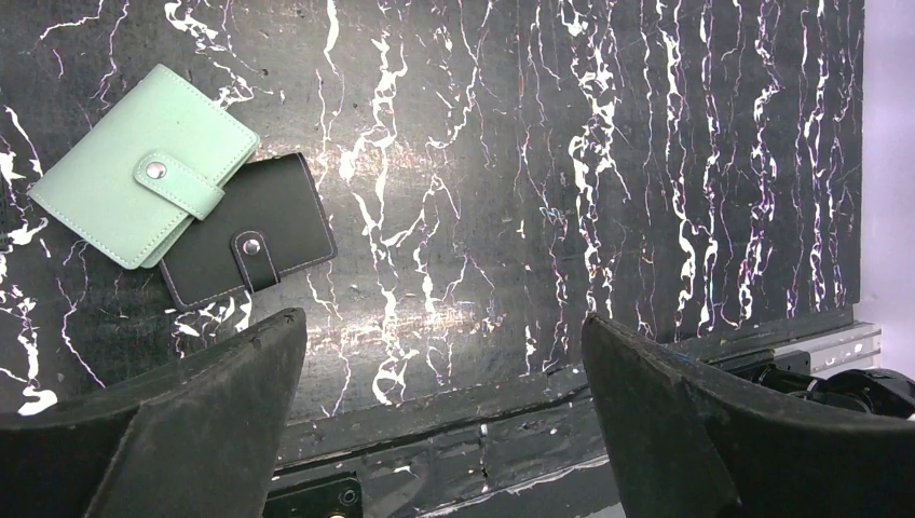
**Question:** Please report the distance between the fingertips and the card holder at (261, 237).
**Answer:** 19.0 cm.

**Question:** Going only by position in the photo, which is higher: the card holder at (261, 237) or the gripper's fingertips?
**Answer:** The card holder at (261, 237).

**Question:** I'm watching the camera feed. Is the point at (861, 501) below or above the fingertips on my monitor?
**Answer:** Below.

